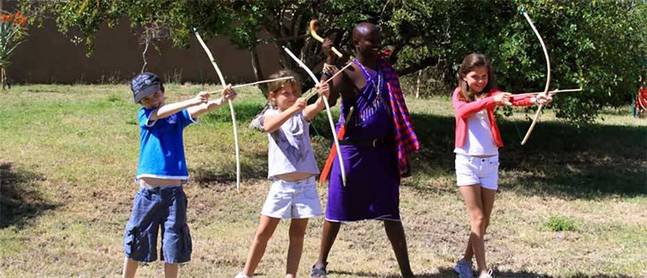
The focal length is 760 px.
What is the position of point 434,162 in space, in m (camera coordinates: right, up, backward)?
(1.47, -0.31, -10.14)

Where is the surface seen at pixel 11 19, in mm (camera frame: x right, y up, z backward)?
(-5416, 2071, -13273)

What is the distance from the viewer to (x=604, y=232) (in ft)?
22.5

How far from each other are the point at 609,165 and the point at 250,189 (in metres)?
5.36

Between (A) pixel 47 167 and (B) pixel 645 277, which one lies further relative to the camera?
(A) pixel 47 167

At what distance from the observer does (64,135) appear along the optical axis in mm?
9914

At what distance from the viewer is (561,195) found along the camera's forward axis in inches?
342

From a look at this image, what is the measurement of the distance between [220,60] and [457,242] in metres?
12.3

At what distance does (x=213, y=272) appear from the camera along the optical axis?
5.37 metres

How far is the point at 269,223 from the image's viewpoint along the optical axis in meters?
4.71

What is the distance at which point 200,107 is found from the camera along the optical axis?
4.30 m

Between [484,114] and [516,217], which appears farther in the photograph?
[516,217]

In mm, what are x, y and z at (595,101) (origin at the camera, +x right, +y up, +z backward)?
(3436, 478, -9648)

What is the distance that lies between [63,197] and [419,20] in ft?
14.4

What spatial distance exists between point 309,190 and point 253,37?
4274mm

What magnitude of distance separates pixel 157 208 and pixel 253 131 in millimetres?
6468

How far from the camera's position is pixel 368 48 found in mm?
4922

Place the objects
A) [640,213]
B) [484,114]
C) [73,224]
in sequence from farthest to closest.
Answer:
[640,213]
[73,224]
[484,114]

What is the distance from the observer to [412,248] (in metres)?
6.18

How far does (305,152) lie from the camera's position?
4715 millimetres

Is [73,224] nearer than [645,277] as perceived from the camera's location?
No

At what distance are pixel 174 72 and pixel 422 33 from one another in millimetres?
9380

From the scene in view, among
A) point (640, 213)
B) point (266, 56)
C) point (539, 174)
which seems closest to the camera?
point (640, 213)
